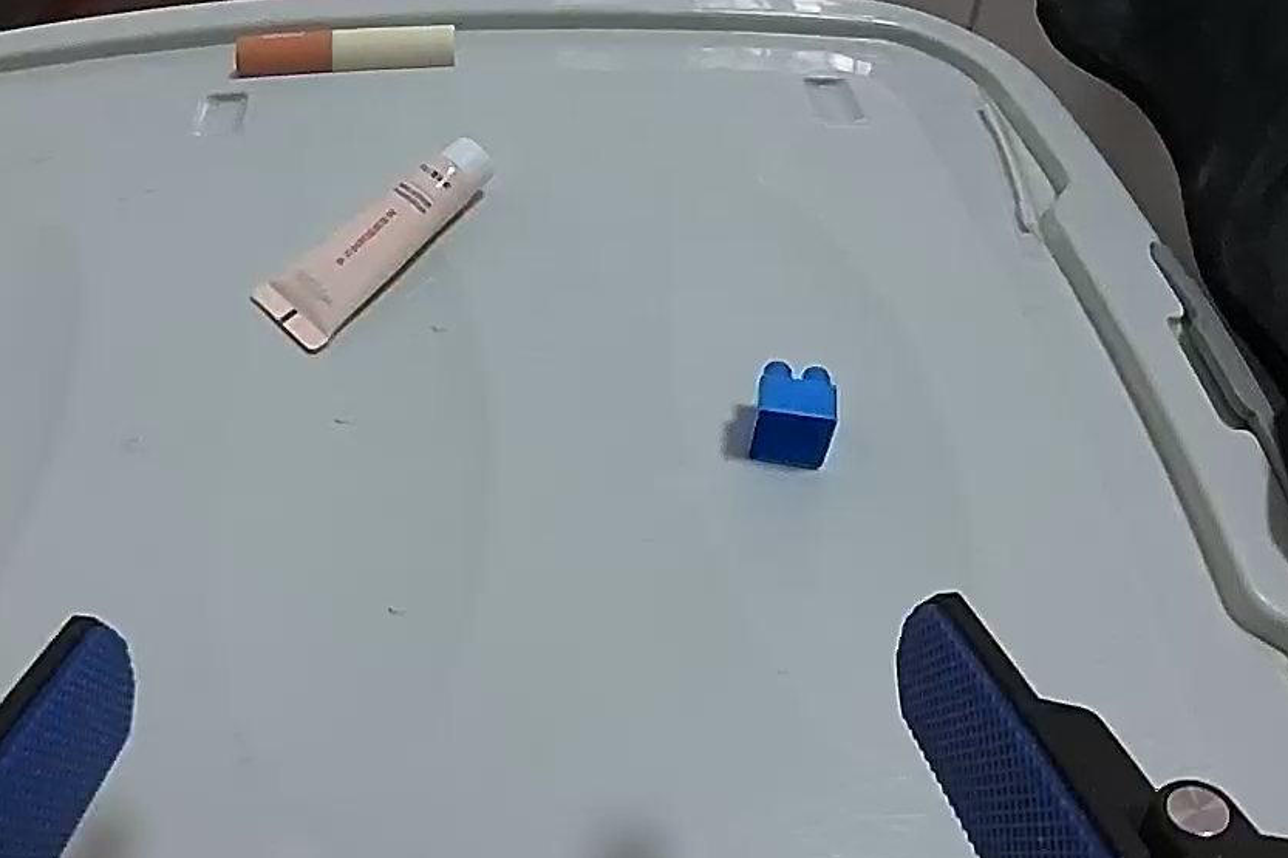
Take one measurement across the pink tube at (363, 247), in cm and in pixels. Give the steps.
Actual size ≈ 8.2 cm
Edge pixels: (281, 328), (472, 141)
Apparent size = √((472 − 281)² + (328 − 141)²) = 267 px
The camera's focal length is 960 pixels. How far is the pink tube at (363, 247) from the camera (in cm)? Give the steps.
Distance from the camera = focal length × actual size / apparent size = 960 × 8.2 / 267 = 29.5 cm
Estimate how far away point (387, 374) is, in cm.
25.4
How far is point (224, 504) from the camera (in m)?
0.225
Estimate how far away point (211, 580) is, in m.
0.211
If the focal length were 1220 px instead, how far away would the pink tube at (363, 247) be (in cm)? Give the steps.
Distance from the camera = focal length × actual size / apparent size = 1220 × 8.2 / 267 = 37.5 cm
